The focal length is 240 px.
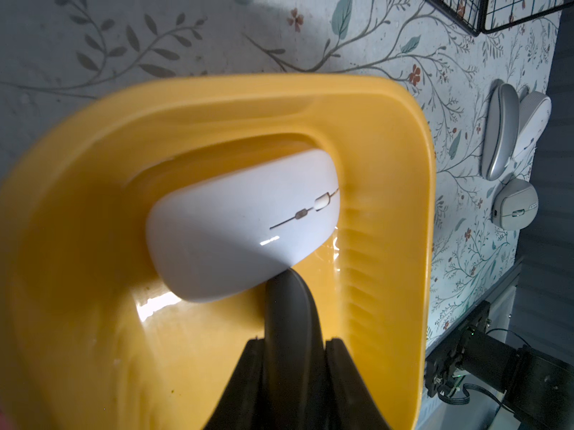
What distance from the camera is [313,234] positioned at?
0.130 meters

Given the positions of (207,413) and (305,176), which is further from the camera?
(207,413)

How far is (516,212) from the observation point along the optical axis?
348 mm

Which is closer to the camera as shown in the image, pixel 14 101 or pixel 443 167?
pixel 14 101

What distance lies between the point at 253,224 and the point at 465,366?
17.18 inches

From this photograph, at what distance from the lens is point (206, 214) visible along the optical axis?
0.100m

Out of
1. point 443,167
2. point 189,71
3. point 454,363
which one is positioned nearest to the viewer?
point 189,71

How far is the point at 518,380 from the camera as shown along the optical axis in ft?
0.986

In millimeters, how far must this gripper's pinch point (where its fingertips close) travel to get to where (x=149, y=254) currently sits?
71

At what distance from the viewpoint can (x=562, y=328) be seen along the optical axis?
0.504m

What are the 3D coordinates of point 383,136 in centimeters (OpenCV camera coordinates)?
(4.9, -3.8, 12.3)

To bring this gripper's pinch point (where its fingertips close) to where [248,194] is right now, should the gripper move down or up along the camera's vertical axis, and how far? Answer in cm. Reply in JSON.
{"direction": "up", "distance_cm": 5.9}

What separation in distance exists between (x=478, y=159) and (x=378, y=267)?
0.820 feet

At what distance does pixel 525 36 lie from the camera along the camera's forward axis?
0.312m

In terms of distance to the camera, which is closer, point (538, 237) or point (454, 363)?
point (454, 363)

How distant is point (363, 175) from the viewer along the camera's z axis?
0.490 ft

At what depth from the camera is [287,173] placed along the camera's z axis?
0.377 ft

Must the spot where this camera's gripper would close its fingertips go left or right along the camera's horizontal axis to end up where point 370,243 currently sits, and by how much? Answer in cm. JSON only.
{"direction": "right", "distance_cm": 5.5}

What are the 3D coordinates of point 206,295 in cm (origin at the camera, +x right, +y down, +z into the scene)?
(-3.6, 3.3, 10.7)

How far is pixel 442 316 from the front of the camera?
332 mm

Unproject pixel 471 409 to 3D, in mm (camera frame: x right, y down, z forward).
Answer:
(397, 391, 511)

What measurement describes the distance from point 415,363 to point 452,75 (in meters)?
0.244

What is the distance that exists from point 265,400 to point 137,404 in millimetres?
85

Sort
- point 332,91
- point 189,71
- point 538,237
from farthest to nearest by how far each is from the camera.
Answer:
point 538,237, point 189,71, point 332,91

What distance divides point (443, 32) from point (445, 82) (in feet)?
0.128

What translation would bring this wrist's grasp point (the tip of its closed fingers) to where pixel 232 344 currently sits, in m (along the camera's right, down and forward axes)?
(-0.035, 0.023, 0.051)

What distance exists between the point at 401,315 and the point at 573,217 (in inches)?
22.26
